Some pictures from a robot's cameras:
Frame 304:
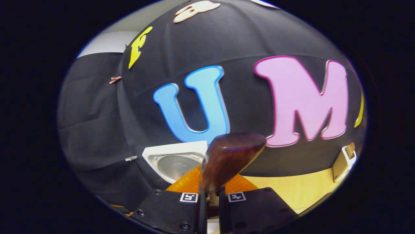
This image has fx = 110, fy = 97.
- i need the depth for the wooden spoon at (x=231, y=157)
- The camera sees the wooden spoon at (x=231, y=157) at a depth of 5.6 centimetres.
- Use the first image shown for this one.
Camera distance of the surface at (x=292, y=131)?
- The distance from the camera to the surface at (x=292, y=131) is 23.0 centimetres.
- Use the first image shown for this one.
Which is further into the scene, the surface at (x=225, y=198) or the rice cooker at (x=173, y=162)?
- From the camera's viewpoint, the farther of the surface at (x=225, y=198) and the rice cooker at (x=173, y=162) is the rice cooker at (x=173, y=162).
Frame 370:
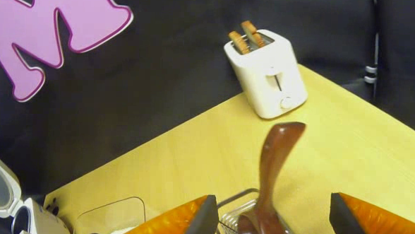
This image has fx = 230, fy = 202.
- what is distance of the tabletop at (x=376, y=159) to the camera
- The depth at the tabletop at (x=376, y=159) is 27.4 centimetres.
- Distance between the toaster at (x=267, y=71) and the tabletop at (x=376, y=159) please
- Measured point to point, the toaster at (x=267, y=71) and the tabletop at (x=376, y=159) are 26.5 centimetres apart.
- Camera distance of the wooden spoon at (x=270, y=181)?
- From where the picture was taken, the wooden spoon at (x=270, y=181) is about 17.8 centimetres away.
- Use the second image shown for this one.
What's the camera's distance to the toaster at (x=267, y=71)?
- The distance from the camera to the toaster at (x=267, y=71) comes out to 40.7 centimetres.
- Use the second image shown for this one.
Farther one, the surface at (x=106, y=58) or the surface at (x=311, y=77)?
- Given the surface at (x=106, y=58) and the surface at (x=311, y=77), the farther one from the lens is the surface at (x=311, y=77).
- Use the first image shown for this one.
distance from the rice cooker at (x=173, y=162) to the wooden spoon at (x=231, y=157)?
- Measured point to point, the rice cooker at (x=173, y=162) and the wooden spoon at (x=231, y=157) are 30.0 centimetres apart.
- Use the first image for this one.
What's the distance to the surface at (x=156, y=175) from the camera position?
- The surface at (x=156, y=175) is at a depth of 60.6 centimetres.
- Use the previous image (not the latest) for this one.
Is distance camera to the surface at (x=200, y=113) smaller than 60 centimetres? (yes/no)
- yes
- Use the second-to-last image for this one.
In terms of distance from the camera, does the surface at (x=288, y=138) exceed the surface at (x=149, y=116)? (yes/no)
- no
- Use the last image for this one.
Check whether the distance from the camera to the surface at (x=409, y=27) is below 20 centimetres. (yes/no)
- no
